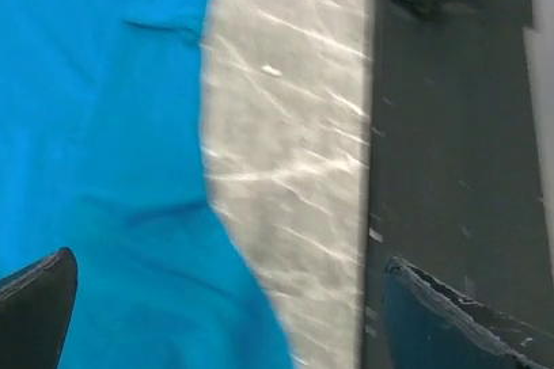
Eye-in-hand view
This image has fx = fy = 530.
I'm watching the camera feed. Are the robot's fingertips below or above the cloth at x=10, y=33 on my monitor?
below

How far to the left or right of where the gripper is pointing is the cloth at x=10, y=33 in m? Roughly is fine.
left by 0.19

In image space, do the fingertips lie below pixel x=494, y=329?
no

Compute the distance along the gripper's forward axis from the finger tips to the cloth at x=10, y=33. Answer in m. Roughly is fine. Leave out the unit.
0.29

